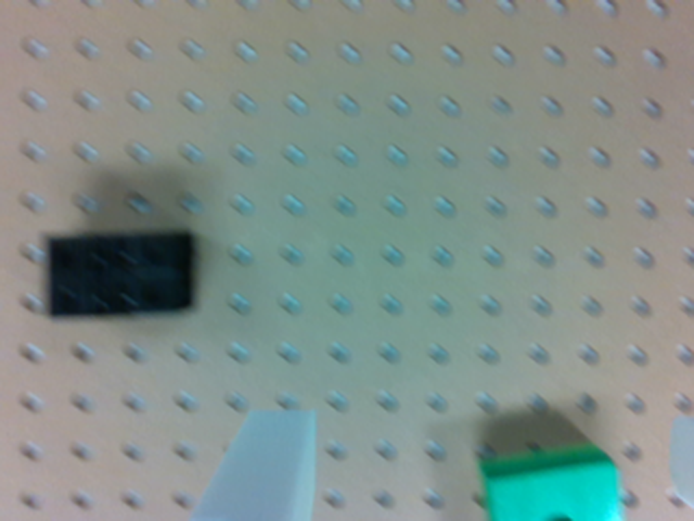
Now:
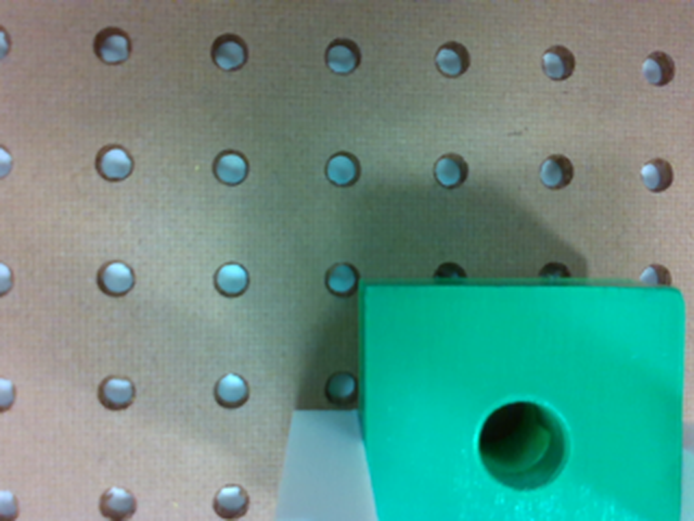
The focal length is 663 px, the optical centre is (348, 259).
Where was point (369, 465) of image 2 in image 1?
out of view
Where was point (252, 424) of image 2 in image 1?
out of view
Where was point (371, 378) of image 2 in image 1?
out of view
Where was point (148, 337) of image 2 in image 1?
out of view
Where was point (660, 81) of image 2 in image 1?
out of view
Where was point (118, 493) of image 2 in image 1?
out of view
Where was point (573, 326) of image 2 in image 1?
out of view
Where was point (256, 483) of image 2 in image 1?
out of view
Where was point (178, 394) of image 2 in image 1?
out of view
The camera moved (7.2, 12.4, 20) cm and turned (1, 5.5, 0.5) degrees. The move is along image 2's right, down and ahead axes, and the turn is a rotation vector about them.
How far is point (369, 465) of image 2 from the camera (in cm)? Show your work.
Same point in image 1: out of view, so can't triangulate
Depth by eye: about 11.6 cm
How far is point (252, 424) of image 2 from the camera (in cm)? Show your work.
Same point in image 1: out of view, so can't triangulate
Depth by eye: about 14.8 cm
